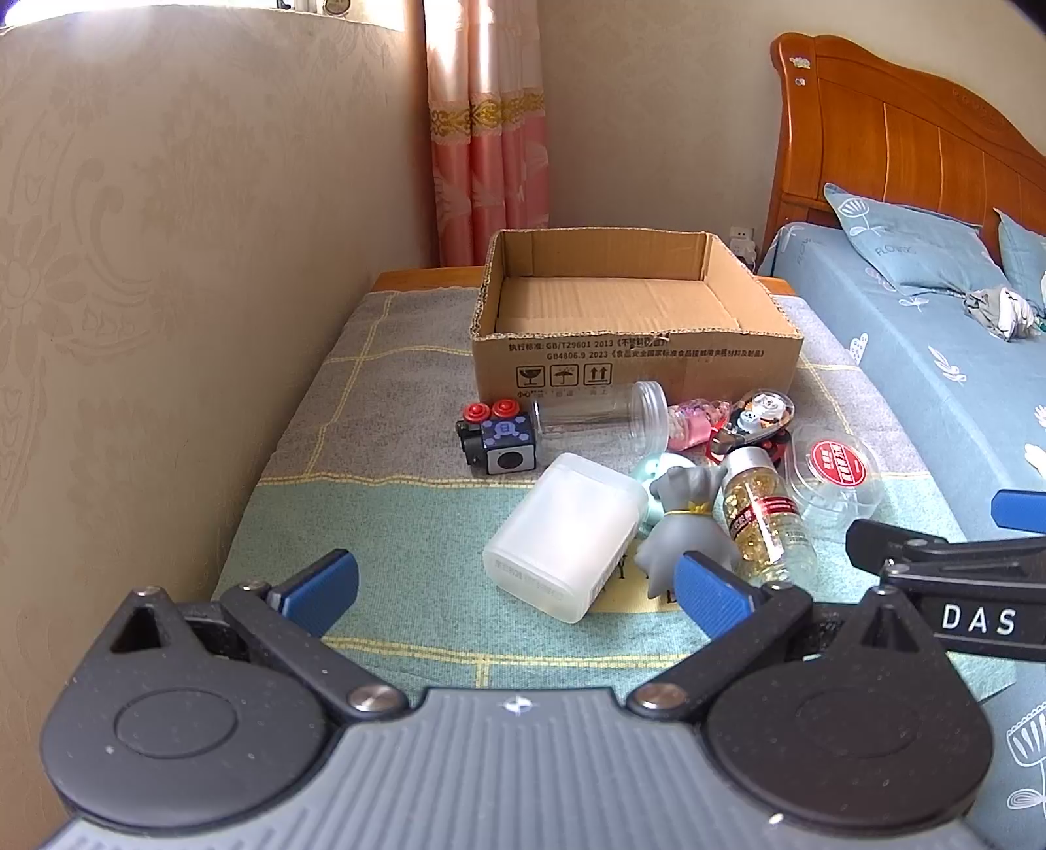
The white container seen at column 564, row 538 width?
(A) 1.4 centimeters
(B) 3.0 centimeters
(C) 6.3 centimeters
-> C
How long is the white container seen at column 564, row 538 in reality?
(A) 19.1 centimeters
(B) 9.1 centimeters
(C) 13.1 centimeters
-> B
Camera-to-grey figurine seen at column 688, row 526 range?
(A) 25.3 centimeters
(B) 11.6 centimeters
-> A
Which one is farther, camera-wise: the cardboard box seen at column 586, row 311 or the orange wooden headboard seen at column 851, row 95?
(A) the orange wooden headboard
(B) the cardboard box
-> A
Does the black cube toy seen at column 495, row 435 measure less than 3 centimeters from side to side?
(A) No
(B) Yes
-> A
